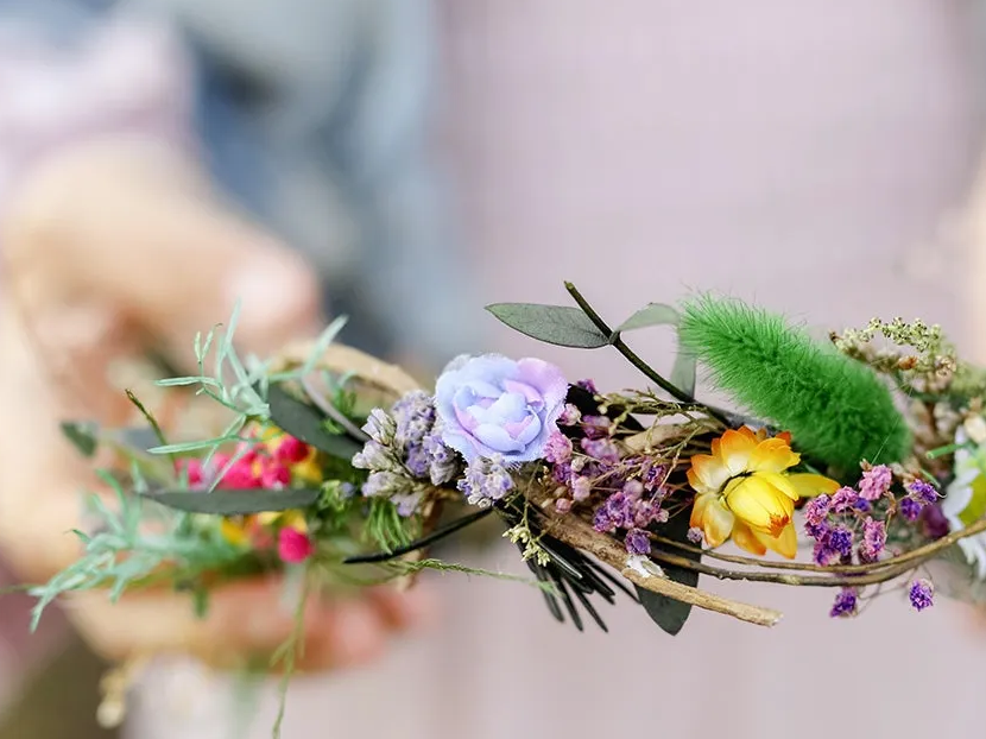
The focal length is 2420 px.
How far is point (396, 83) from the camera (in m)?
0.619
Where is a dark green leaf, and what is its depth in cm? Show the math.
Location: (236, 499)
Endpoints: (146, 499), (322, 494)
Apparent size = √((322 - 146)² + (499 - 494)²) = 176 px
True size ≈ 3.1 cm
Depth = focal length × true size / apparent size = 2420 × 3.1 / 176 = 42.6 cm
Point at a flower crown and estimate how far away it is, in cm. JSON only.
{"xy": [683, 473], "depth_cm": 41.4}
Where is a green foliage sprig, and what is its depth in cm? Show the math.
Location: (796, 384)
Endpoints: (683, 307), (905, 456)
Apparent size = √((905 - 683)² + (456 - 307)²) = 267 px
True size ≈ 4.5 cm
Depth = focal length × true size / apparent size = 2420 × 4.5 / 267 = 40.8 cm
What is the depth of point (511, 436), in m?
0.392
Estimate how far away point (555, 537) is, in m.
0.407
